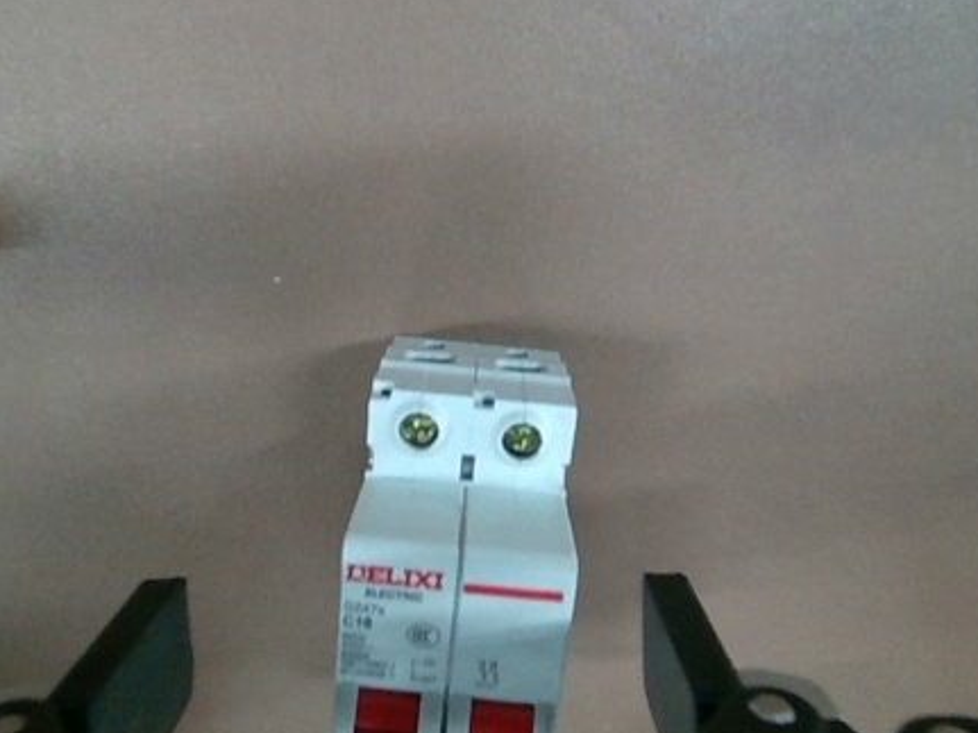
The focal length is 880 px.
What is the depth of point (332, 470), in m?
0.20
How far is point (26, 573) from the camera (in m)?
0.20
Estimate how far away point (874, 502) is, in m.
0.19
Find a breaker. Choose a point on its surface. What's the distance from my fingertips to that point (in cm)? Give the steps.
Where the fingertips would meet: pixel (415, 600), depth ≈ 16.4 cm
Breaker: pixel (461, 595), depth ≈ 13.1 cm
Forward = object depth - fingertip depth = 13.1 - 16.4 = -3.3 cm
Right of the fingertips ≈ 0.9 cm
Down from the fingertips ≈ -1.3 cm
Straight-line distance = sqrt(forward^2 + right^2 + down^2) = sqrt((-3.3)^2 + 0.9^2 + (-1.3)^2) = 3.7 cm
